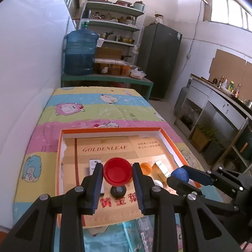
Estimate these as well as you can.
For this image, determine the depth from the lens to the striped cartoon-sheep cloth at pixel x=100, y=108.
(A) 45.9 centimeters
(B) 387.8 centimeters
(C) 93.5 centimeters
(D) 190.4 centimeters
(A) 45.9 centimeters

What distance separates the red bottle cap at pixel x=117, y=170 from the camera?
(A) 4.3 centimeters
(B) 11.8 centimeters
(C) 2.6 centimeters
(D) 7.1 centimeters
(B) 11.8 centimeters

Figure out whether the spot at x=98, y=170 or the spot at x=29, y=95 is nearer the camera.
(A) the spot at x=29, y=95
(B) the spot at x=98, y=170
(B) the spot at x=98, y=170

